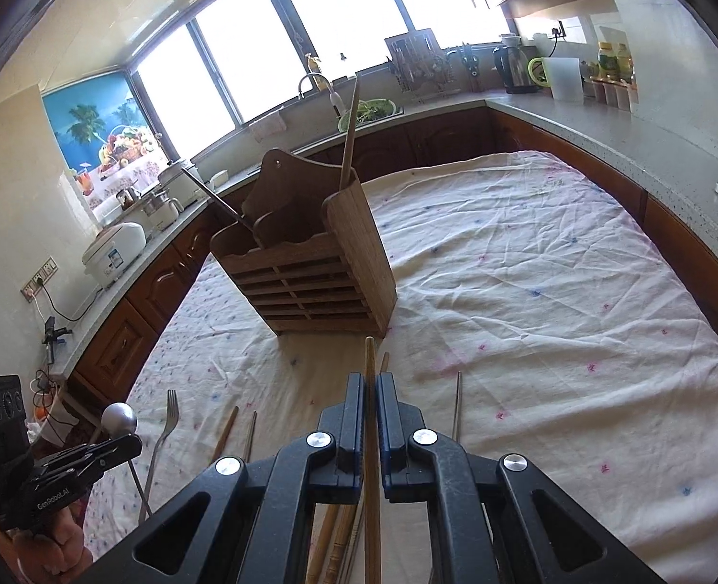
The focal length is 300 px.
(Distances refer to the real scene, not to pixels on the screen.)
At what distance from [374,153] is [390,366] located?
3.695ft

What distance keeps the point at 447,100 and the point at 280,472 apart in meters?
1.460

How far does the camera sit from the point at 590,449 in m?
0.126

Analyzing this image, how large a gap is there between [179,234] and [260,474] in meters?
1.432

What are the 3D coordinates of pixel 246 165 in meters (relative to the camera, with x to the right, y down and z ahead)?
(-0.770, -0.871, 1.785)

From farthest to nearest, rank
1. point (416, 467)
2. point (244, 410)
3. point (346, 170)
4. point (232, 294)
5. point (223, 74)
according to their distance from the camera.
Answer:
point (223, 74) → point (232, 294) → point (244, 410) → point (346, 170) → point (416, 467)

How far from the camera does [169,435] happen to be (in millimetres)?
273

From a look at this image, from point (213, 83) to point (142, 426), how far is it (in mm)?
2243

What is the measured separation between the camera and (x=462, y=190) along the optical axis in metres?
0.444

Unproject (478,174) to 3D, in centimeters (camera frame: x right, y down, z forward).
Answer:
(20.7, -20.6, 45.7)

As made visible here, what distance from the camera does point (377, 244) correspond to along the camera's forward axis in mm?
273

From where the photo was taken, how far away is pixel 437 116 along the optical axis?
1.013 meters

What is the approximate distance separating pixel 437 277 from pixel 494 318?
8.7 centimetres

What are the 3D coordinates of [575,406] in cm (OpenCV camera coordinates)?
(15.1, 7.8, 15.3)

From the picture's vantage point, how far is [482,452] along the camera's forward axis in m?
0.162

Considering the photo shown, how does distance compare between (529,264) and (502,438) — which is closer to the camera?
(502,438)

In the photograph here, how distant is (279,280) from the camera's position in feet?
0.886

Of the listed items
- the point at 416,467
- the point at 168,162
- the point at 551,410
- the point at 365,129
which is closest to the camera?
the point at 416,467

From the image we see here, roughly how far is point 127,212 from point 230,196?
76.2cm

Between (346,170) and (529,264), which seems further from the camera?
(529,264)

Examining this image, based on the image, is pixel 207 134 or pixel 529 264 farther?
pixel 207 134

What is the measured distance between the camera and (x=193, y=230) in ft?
4.209

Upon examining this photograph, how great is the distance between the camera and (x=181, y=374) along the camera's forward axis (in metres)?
0.357
